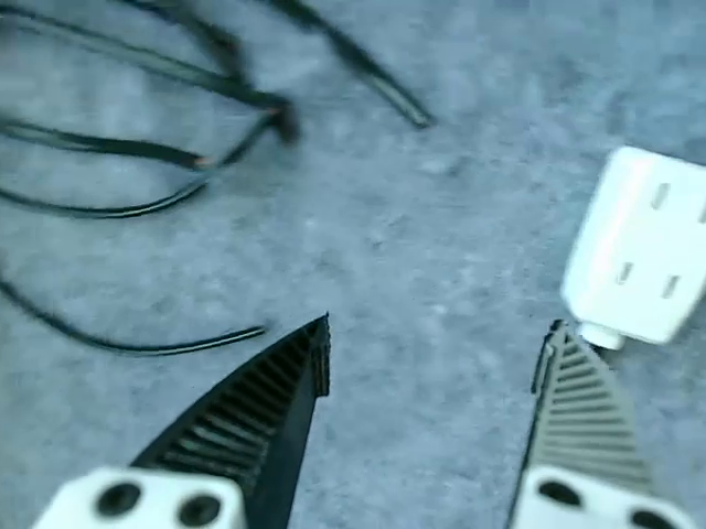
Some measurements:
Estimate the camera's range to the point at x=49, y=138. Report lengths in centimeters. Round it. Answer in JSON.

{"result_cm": 19}

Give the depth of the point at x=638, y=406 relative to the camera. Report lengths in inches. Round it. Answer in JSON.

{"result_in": 7}

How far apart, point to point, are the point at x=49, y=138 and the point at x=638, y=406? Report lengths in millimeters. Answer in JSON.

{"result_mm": 231}

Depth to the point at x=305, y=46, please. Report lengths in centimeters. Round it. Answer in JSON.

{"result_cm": 16}

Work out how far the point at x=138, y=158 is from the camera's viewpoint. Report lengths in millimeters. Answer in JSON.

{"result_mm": 184}

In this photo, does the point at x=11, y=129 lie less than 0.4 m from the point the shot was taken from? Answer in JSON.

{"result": true}

